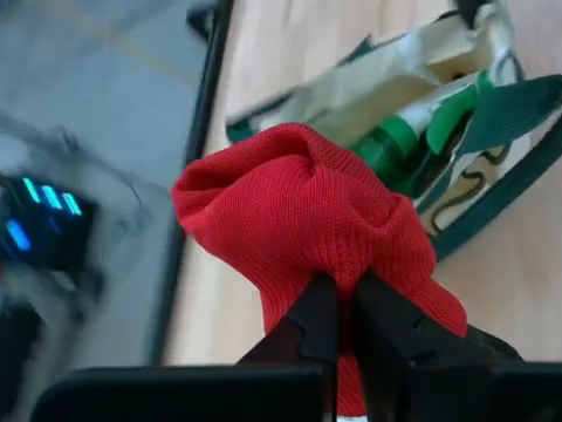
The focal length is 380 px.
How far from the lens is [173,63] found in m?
2.532

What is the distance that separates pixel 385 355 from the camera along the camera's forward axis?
2.63 inches

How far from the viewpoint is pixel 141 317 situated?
1.898m

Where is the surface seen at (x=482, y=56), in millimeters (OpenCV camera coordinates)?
(112, -85, 203)

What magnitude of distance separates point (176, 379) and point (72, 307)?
2634 millimetres

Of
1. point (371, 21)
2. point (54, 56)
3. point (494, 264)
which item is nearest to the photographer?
point (494, 264)

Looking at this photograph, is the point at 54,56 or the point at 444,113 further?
the point at 54,56

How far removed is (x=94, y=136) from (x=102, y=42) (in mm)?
1058

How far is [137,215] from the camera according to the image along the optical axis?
7.156 ft

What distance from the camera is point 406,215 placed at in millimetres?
106

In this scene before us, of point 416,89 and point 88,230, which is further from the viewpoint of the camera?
point 88,230

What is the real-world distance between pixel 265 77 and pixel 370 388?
0.499m

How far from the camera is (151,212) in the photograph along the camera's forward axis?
212.7cm

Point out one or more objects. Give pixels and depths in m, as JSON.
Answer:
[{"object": "glove", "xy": [333, 264], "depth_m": 0.097}]

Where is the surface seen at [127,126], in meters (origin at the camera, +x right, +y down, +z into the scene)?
(-1.033, -0.570, 2.608)

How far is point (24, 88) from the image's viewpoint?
13.595 feet

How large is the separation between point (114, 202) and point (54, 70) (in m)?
2.261

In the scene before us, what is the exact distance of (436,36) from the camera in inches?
8.54
